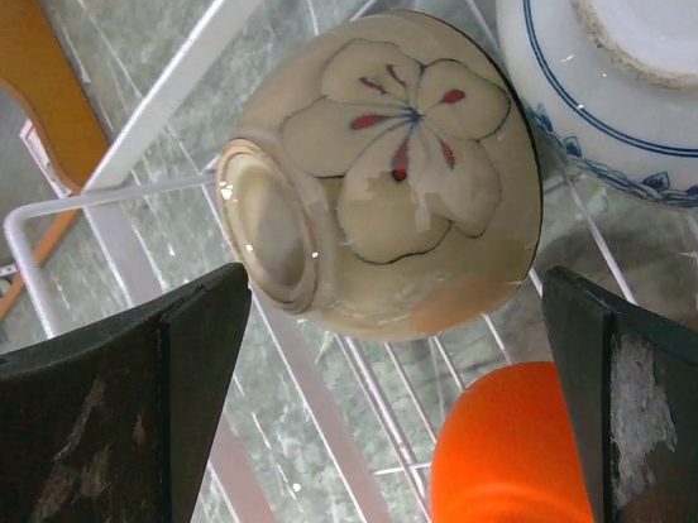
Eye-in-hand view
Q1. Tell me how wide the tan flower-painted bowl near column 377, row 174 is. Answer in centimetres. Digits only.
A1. 9.8

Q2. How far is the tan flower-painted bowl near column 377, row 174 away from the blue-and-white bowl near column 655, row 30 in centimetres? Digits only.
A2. 6.7

